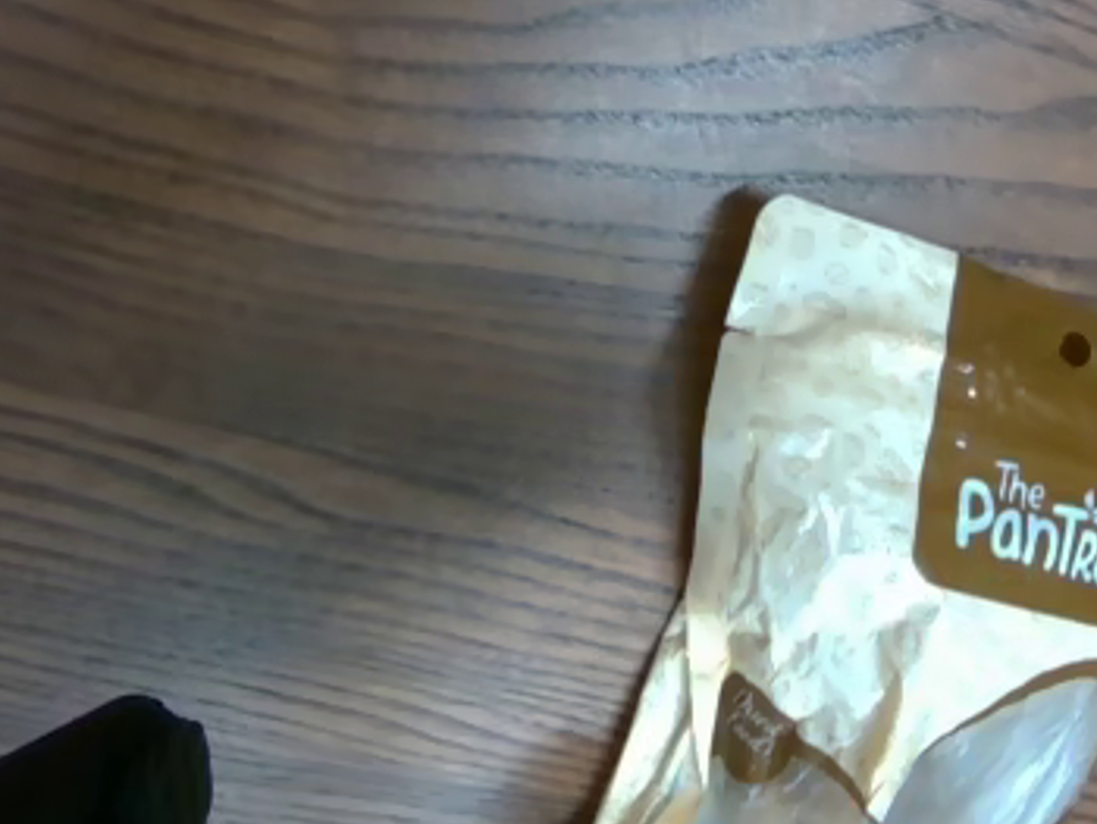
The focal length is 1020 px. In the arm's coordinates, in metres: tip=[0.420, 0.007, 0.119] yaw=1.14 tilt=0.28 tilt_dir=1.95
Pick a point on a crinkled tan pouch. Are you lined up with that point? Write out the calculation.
Crinkled tan pouch: pixel (992, 462)
Where the gripper would land: (554, 408)
Gap right in the picture ≈ 0.083 m
Gap up in the picture ≈ -0.006 m
Picture right, in the arm's axes = (cos(yaw), sin(yaw)) = (cos(1.14), sin(1.14)) = (0.418, 0.909)
Picture up, in the arm's axes = (-sin(yaw), cos(yaw)) = (-0.909, 0.418)
Move = gap right × picture right + gap up × picture up = 0.083 × (0.418, 0.909) + (-0.006) × (-0.909, 0.418) = (0.040, 0.073) m
New position = tip + move = (0.420, 0.007) + (0.040, 0.073) = (0.460, 0.080) m
Length of the move = √(0.040² + 0.073²) = 0.083 m
Lined up (within 0.02 m)? 0.083 ≥ 0.02, so no
